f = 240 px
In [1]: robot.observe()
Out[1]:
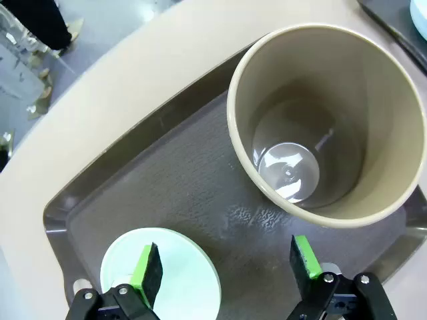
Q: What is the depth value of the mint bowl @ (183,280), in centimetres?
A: Its depth is about 19.9 centimetres.
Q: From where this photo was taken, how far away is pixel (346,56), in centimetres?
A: Its depth is about 11.8 centimetres.
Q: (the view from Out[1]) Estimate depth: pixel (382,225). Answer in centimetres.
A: 22.0 centimetres from the camera.
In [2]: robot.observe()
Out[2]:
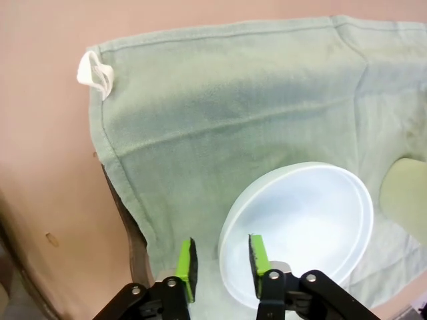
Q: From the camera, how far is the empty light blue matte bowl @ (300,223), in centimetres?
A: It's about 16.8 centimetres away.
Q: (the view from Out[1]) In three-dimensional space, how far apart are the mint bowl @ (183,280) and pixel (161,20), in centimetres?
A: Roughly 32.6 centimetres in a straight line.
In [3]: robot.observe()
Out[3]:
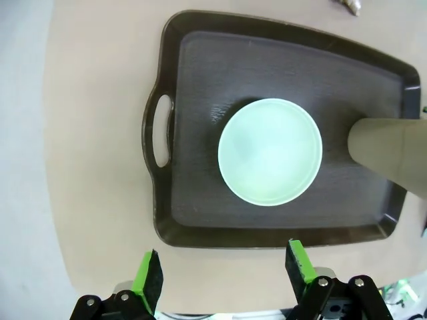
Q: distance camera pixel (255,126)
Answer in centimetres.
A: 29.1 centimetres.
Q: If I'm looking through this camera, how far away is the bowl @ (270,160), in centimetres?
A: Roughly 29.7 centimetres from the viewpoint.
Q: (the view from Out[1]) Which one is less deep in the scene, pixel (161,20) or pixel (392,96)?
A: Pretty sure it's pixel (392,96).
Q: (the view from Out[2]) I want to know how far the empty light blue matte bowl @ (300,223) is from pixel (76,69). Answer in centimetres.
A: Roughly 19.2 centimetres.
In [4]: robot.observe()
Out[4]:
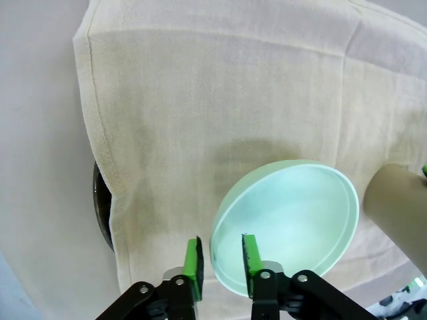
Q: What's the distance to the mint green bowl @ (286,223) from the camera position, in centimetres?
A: It's 19.0 centimetres away.
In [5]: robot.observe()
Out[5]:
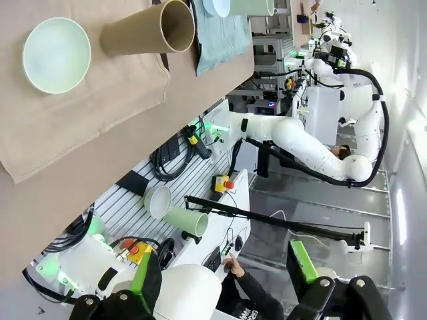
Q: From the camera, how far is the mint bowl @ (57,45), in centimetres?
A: Somewhere near 29.8 centimetres.
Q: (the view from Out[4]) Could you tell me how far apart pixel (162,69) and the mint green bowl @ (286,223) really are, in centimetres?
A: ~15.4 centimetres
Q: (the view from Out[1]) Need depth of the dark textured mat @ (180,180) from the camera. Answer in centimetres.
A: Roughly 25.0 centimetres.
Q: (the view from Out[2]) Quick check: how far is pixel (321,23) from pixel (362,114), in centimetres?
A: Straight line: 9.1 centimetres.
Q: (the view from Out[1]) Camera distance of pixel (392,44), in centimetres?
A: The depth is 24.7 centimetres.
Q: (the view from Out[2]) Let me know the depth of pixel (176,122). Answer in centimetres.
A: Close to 15.2 centimetres.
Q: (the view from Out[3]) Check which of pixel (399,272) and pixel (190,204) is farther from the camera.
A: It would be pixel (399,272).
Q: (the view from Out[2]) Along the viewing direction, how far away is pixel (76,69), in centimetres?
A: I'd say 13.5 centimetres.
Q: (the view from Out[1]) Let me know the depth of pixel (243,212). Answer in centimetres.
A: Maybe 23.9 centimetres.
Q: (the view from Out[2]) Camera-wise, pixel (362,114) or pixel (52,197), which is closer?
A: Pixel (52,197).
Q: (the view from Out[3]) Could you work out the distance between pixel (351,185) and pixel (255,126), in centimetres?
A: Somewhere around 20.6 centimetres.
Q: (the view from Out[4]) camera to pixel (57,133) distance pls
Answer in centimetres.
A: The depth is 15.6 centimetres.
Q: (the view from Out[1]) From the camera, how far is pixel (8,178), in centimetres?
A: About 27.1 centimetres from the camera.
